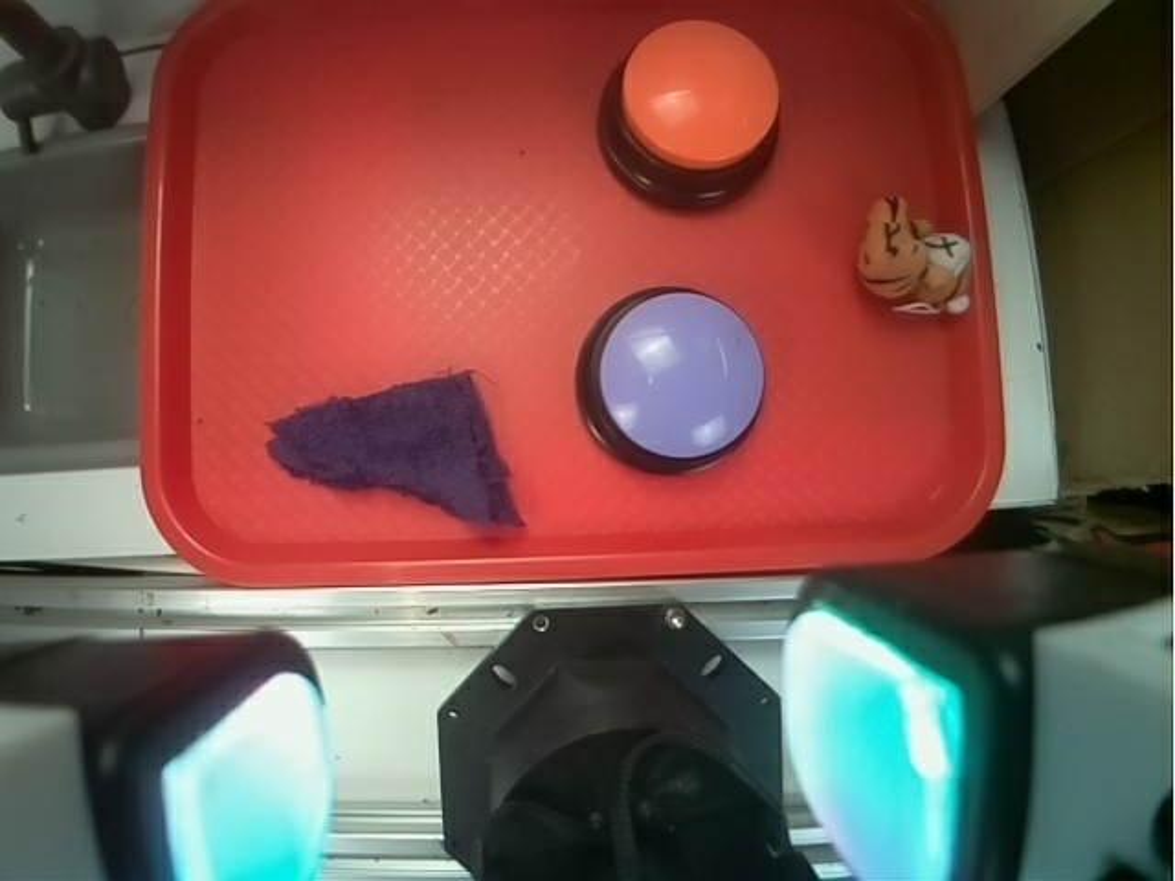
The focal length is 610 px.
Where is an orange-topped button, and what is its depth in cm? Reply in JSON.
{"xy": [693, 107], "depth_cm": 25.7}
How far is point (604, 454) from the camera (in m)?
0.288
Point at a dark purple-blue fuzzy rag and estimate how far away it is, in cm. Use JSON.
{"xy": [404, 446], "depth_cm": 27.3}
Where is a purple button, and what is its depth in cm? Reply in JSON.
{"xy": [674, 380], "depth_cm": 26.0}
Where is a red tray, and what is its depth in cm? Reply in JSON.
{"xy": [366, 184], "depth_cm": 29.1}
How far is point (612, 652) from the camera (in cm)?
26.0
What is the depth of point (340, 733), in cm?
27.8
